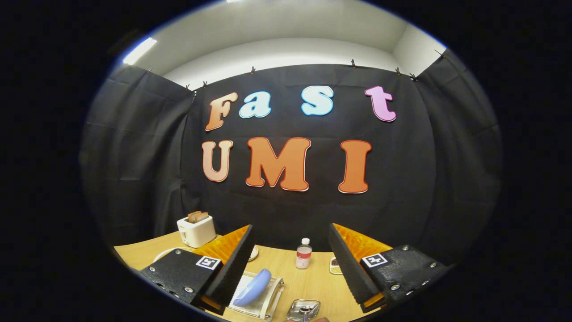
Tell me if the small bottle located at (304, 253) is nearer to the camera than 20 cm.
No.
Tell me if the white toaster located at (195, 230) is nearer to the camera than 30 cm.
No.
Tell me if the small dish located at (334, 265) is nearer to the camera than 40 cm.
No.
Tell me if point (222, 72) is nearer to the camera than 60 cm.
No.
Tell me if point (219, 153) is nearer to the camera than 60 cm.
No.
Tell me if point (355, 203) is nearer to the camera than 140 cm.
Yes.
